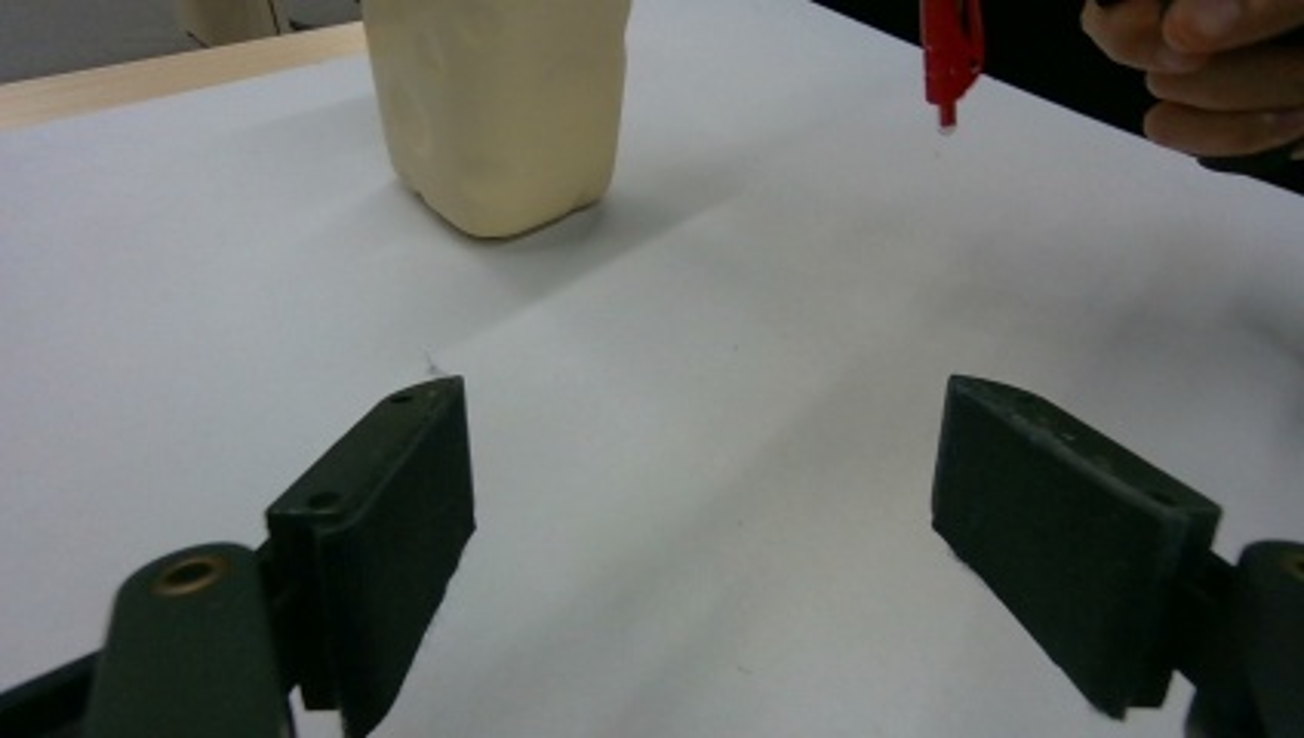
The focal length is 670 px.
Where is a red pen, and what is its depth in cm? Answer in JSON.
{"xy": [958, 47], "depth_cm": 19.8}
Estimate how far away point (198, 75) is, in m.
0.397
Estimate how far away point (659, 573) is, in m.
0.195
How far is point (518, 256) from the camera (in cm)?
28.7
